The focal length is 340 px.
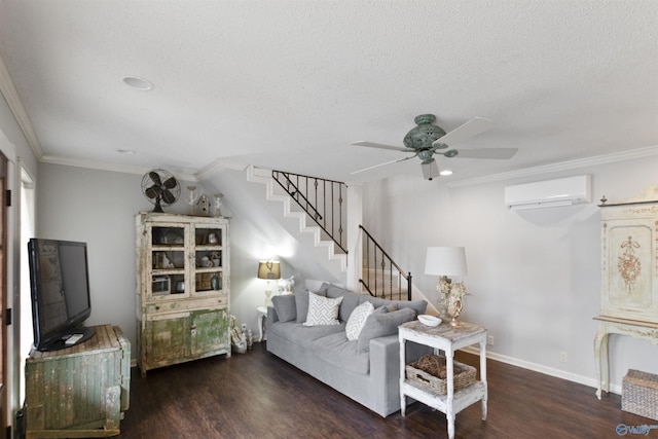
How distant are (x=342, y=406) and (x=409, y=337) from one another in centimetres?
94

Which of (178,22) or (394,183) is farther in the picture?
(394,183)

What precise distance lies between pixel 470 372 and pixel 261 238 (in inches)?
132

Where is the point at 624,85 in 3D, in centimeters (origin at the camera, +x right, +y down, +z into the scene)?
(172, -78, 198)

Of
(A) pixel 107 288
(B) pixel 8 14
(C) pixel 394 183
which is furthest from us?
(C) pixel 394 183

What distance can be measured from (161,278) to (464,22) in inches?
159

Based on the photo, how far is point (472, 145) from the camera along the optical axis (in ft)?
10.3

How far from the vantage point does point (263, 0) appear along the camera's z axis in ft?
4.28

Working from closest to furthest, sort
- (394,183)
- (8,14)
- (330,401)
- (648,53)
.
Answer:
1. (8,14)
2. (648,53)
3. (330,401)
4. (394,183)

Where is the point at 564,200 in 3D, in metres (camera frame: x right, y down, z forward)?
(2.60, -0.20, 3.77)

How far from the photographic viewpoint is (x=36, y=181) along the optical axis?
11.8 ft

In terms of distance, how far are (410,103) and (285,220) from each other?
95.9 inches

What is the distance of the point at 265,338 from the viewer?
5.17 meters

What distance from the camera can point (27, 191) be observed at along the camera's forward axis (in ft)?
10.9

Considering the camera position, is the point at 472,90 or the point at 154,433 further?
the point at 154,433

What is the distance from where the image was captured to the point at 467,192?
479cm

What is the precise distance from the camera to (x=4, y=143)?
6.78ft

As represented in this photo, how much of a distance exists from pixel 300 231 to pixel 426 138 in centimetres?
236

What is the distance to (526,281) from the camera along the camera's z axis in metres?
4.18

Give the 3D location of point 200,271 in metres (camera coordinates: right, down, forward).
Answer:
(-1.63, 0.67, 4.35)

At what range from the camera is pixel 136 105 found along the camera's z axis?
2.32 metres

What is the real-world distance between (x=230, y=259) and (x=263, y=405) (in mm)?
2226

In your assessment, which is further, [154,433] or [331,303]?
[331,303]
